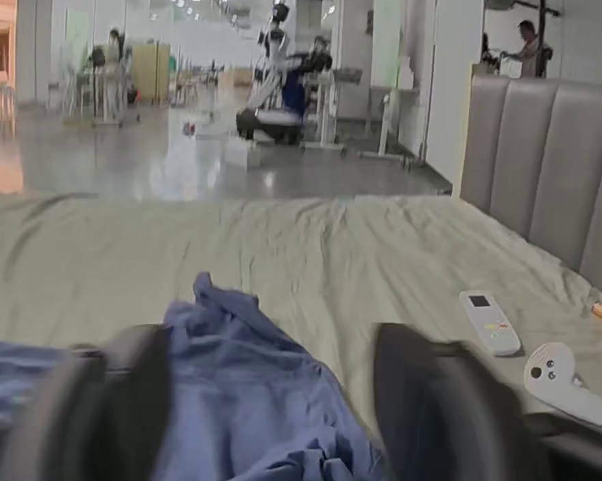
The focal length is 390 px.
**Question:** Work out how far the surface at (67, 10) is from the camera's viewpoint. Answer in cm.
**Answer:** Close to 511.1 cm.

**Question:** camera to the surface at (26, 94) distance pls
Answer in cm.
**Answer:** 523.6 cm, roughly.

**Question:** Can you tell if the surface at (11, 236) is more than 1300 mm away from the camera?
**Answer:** No

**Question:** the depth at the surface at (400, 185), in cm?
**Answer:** Roughly 296.3 cm from the viewpoint.

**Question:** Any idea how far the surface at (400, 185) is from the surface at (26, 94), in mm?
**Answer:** Around 6324 mm.

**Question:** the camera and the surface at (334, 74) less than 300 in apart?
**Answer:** Yes

